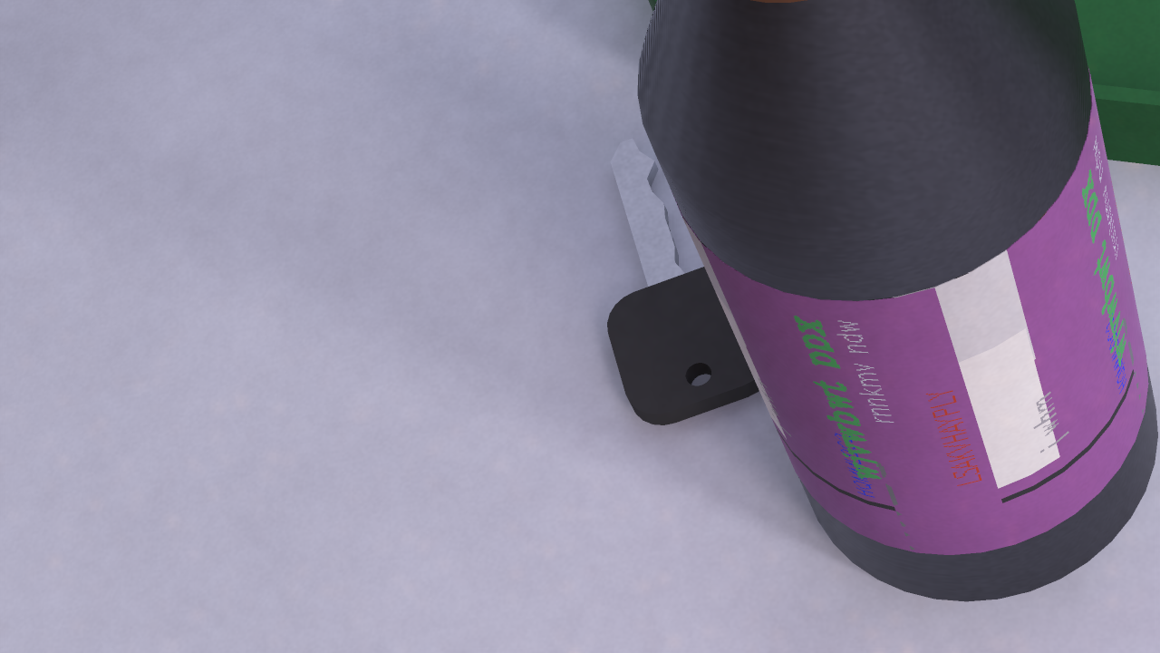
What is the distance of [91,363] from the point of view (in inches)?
17.35

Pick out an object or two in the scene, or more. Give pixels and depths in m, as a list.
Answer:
- key (669, 316): 0.410 m

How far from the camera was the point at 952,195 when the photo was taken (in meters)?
0.295

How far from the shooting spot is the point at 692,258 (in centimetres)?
41.8

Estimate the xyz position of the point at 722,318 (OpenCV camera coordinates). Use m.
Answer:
(0.022, -0.001, 0.407)

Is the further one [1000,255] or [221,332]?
[221,332]

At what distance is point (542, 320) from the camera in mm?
420

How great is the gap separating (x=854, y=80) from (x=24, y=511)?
0.193m

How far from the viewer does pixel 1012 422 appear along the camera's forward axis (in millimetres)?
336

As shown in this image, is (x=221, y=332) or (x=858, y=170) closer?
(x=858, y=170)

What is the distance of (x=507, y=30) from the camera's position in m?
0.453

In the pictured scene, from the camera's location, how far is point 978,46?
0.290 m

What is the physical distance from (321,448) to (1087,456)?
12.6 centimetres

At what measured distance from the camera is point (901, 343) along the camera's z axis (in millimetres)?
316

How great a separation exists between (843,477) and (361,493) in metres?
0.091

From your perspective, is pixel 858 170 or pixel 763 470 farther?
pixel 763 470

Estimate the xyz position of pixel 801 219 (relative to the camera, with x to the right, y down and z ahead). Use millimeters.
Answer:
(25, -12, 298)
